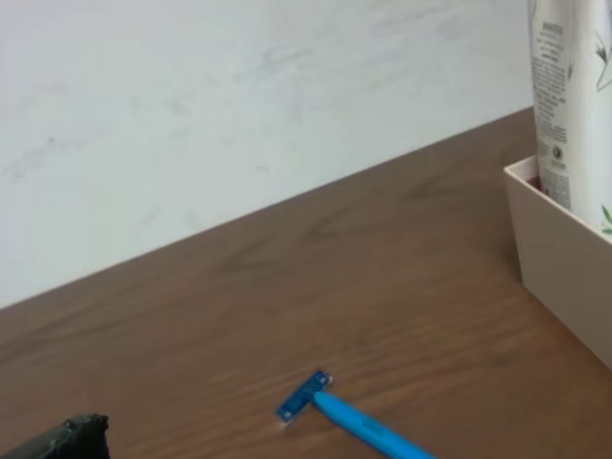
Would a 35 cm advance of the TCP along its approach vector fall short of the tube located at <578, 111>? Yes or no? No.
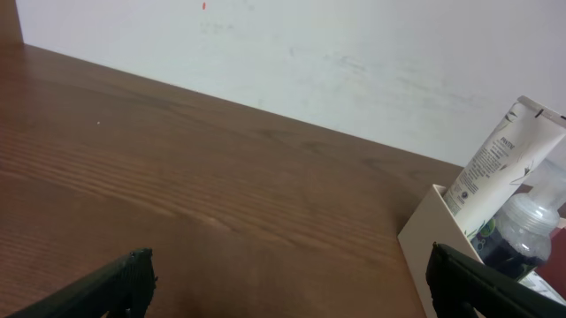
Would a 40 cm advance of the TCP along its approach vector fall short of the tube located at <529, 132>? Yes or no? No.
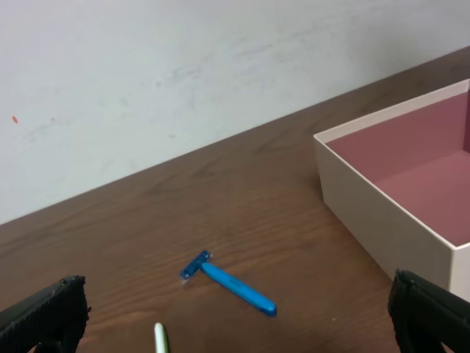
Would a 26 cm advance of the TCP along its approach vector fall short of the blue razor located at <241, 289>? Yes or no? No.
